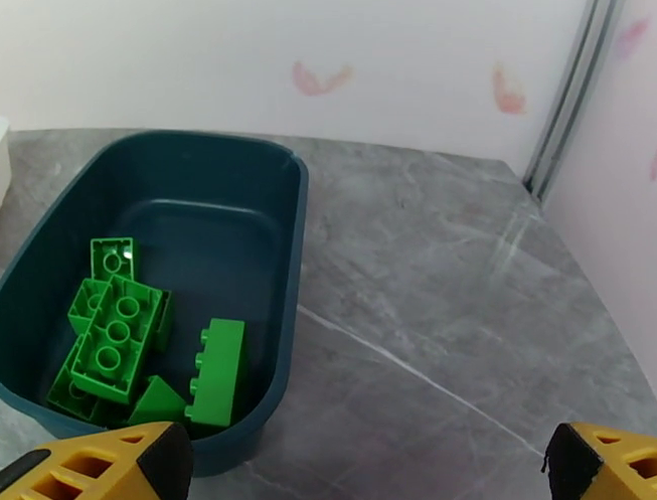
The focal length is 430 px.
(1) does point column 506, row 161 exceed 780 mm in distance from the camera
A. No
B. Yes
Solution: A
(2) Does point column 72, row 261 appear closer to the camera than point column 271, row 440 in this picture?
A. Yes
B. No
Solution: B
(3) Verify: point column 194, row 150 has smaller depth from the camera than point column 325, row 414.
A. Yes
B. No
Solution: B
